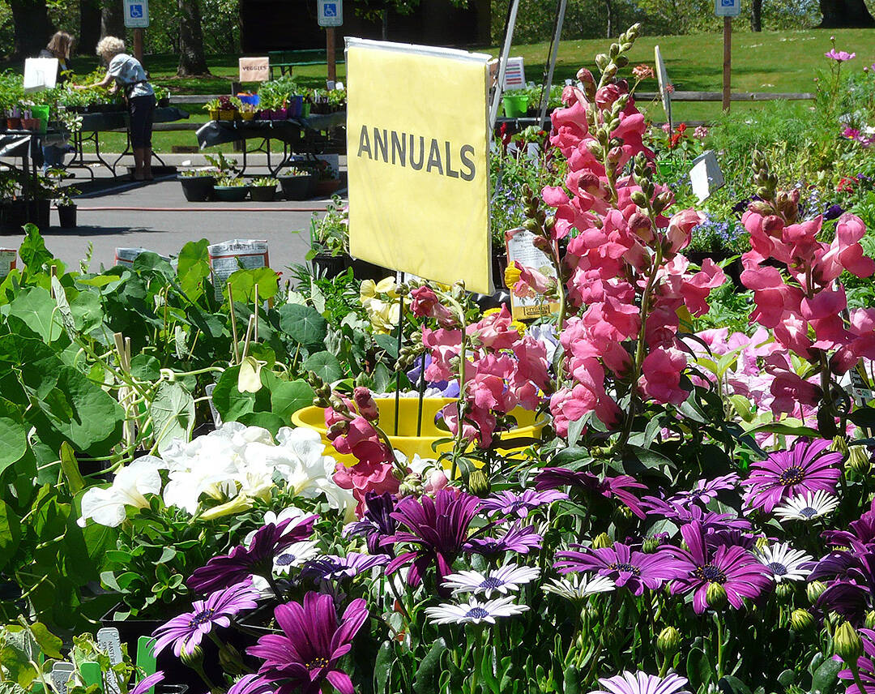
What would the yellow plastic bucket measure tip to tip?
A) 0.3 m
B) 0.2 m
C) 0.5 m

A

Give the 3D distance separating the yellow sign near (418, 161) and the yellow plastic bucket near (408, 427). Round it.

0.3 m

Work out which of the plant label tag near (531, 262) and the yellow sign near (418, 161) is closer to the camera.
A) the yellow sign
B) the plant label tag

A

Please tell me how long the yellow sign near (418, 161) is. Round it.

0.3 m

